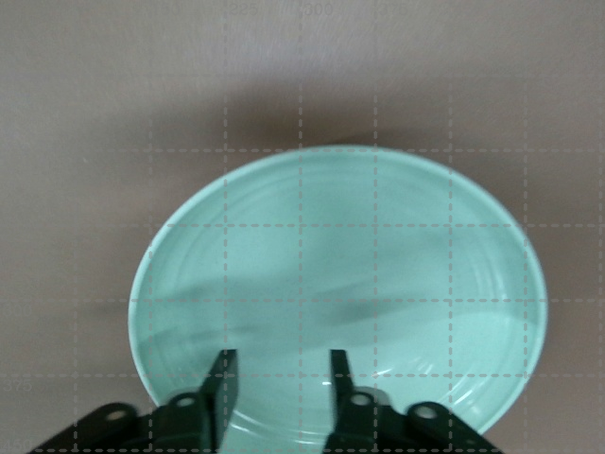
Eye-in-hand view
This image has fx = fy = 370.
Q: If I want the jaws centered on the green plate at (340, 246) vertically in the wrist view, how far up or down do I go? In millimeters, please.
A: 54 mm up
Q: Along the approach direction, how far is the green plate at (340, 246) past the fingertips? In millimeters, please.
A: around 16 mm
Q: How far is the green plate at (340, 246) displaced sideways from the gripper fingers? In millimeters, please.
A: 27 mm right
